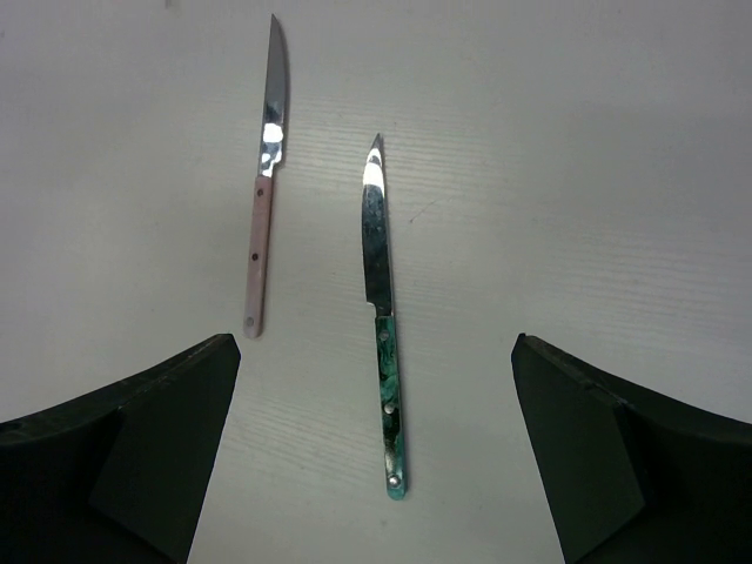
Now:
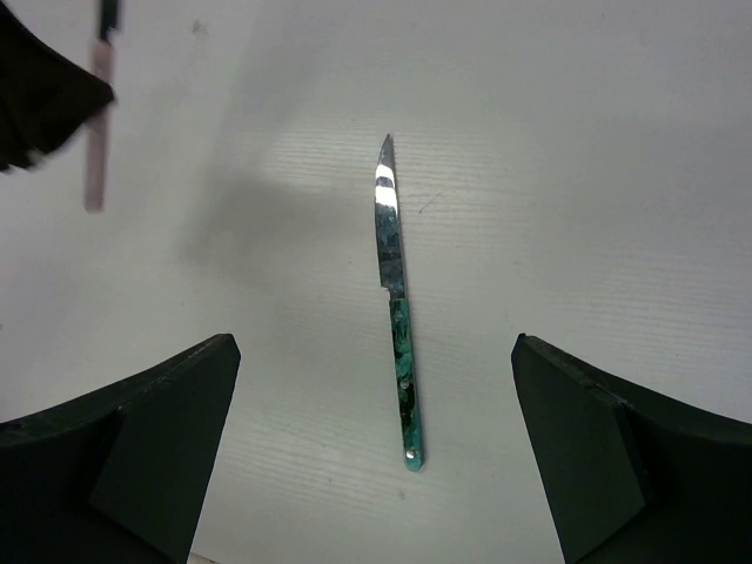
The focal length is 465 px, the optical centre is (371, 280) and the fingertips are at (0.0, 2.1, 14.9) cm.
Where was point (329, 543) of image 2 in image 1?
out of view
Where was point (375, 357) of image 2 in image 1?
[358, 376]
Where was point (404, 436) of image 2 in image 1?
[388, 462]
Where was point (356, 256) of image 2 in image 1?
[340, 267]
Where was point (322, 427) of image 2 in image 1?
[301, 447]
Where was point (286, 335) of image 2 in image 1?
[264, 349]
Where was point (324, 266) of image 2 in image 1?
[306, 276]
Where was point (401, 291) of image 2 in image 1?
[388, 308]
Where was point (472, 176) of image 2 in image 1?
[469, 185]
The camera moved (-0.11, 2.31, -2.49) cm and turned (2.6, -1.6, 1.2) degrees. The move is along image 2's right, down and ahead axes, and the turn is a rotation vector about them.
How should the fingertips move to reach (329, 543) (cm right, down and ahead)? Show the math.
Match in image 1: out of view, so can't triangulate
Estimated depth ≈ 32.6 cm
Right of the camera ≈ -3.0 cm
Down from the camera ≈ 18.7 cm
Offset = (right, down, depth) − fingertips = (-3.0, 18.7, 32.6) − (0.0, 2.1, 14.9) = (-3.0, 16.6, 17.7) cm
Between the fingers? no
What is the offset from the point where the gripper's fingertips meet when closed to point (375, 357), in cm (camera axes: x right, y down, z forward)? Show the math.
Match in image 1: (358, 376)
Lens distortion: small
With the camera's turn undone = (358, 376) rotated by (-2.6, 1.6, -1.2) degrees = (373, 398)
Disparity in y = 398 − 357 = 41 px
Pixels from centre = 398 − 280 = 118 px
Depth = (focal length × move down − pixels from centre × move ahead) ÷ disparity = (465 × 2.31 − 118 × (-2.49)) ÷ 41 = (1074.15 − (-293.82)) ÷ 41 = 1367.97 ÷ 41 = 33.4 cm
Right of the camera = (x − centre x) × depth ÷ focal length = (375 − 371) × 33.4 ÷ 465 = 0.3 cm
Down from the camera = (y − centre y) × depth ÷ focal length = (357 − 280) × 33.4 ÷ 465 = 5.5 cm
Offset = (right, down, depth) − fingertips = (0.3, 5.5, 33.4) − (0.0, 2.1, 14.9) = (0.3, 3.4, 18.5) cm
Between the fingers? no
